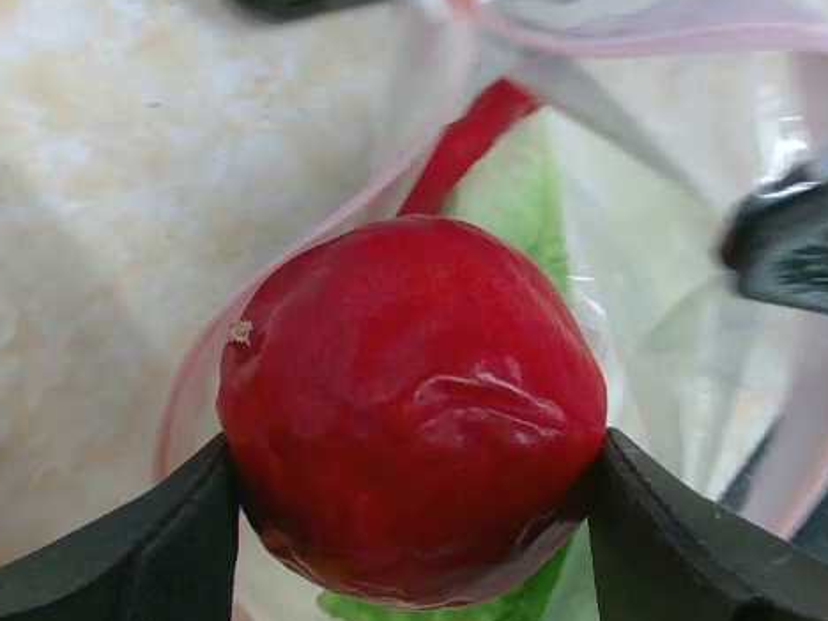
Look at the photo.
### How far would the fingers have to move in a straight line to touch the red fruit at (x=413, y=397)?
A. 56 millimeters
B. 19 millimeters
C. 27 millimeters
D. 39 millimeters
D

